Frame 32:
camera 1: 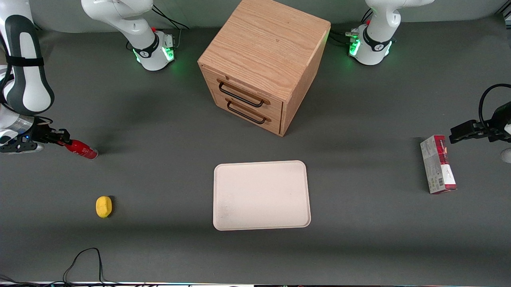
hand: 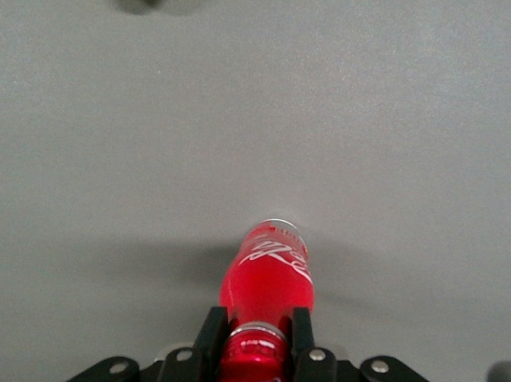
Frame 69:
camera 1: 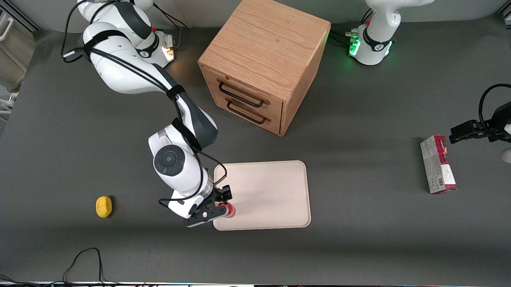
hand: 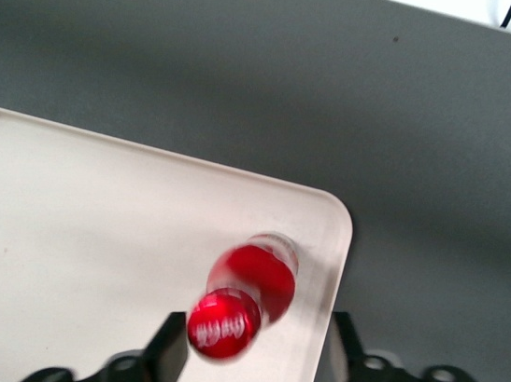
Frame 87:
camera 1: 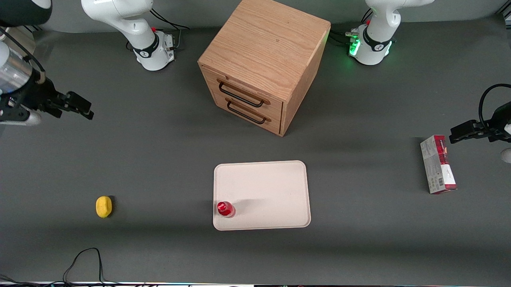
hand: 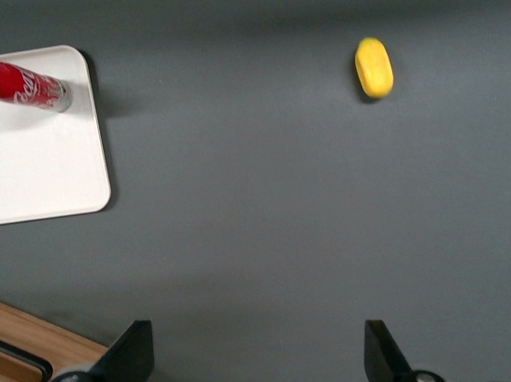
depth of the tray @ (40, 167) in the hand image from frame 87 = 61.5 cm
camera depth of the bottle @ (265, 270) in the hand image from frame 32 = 16.3 cm
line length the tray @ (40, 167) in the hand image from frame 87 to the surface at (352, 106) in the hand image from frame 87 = 51.9 cm
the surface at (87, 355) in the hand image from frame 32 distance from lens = 31.7 cm
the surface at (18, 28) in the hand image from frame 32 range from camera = 29.9 cm
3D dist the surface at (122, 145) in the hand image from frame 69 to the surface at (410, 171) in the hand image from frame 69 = 26.7 cm
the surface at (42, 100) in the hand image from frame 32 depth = 30.2 cm
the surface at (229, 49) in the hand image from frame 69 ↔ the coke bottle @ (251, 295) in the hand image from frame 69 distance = 26.3 cm
